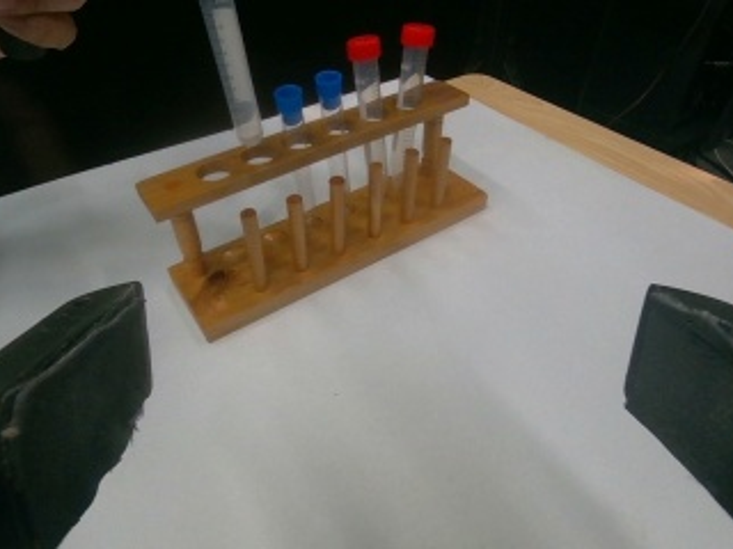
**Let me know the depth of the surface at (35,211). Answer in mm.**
Estimated at 411 mm.

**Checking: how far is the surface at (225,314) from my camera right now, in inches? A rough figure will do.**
Roughly 12 in from the viewpoint.

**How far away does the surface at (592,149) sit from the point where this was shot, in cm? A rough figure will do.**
It's roughly 51 cm from the lens.

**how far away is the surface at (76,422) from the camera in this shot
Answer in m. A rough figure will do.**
I'd say 0.06 m.

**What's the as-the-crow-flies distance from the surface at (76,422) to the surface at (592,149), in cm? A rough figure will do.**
The distance is about 54 cm.

